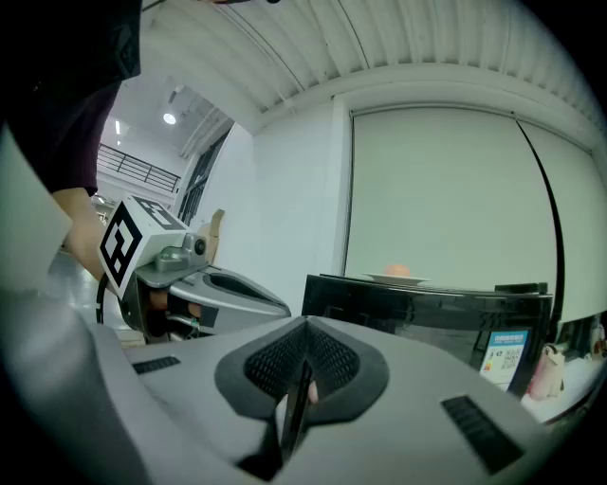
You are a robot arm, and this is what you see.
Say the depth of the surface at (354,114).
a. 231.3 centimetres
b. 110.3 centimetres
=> b
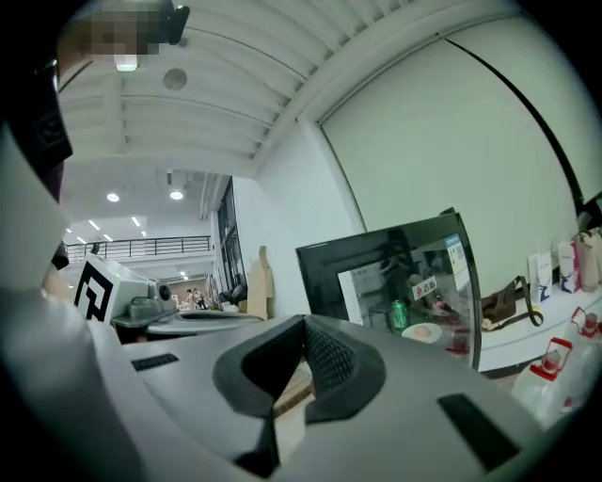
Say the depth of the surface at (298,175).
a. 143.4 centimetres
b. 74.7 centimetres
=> a
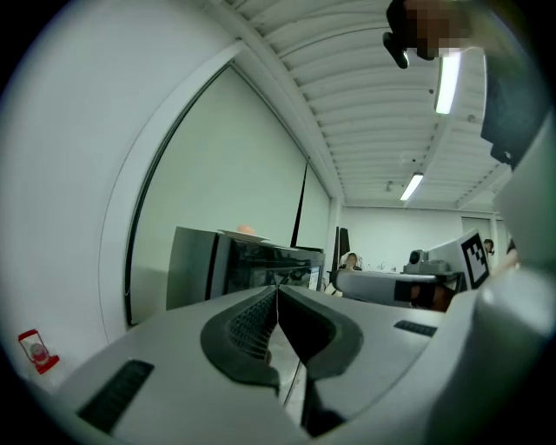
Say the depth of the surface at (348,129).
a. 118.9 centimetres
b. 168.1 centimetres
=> b
